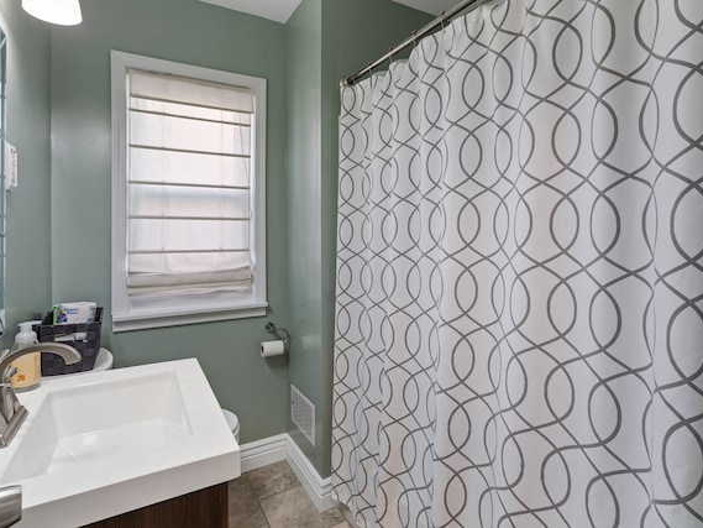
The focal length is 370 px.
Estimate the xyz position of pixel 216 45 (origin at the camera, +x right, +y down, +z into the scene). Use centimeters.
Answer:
(-73, -118, 200)

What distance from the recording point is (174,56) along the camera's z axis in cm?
191

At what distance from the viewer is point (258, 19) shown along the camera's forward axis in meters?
2.09

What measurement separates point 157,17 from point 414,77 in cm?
143

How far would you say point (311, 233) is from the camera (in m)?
1.90

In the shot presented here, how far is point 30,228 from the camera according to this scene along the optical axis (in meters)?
1.45

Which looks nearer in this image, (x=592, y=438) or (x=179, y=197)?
(x=592, y=438)

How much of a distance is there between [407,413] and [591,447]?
0.67 metres

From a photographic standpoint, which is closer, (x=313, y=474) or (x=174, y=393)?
(x=174, y=393)

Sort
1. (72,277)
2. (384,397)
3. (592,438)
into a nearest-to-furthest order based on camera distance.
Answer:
(592,438)
(384,397)
(72,277)

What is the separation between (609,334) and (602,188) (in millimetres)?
320

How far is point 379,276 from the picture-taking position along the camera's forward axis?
1528 millimetres

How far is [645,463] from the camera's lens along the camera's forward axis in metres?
0.78

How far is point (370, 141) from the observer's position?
1.59 m

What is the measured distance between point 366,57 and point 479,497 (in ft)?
6.33

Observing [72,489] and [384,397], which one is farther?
[384,397]

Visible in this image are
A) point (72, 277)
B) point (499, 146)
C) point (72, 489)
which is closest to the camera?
point (72, 489)

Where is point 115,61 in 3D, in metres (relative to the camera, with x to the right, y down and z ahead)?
(-1.13, -0.97, 1.77)

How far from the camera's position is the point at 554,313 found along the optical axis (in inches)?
36.0

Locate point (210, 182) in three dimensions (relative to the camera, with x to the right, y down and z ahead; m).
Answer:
(-0.77, -0.44, 2.01)

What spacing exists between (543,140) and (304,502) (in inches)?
75.7

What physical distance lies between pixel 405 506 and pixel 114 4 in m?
2.58

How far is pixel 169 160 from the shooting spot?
6.27ft
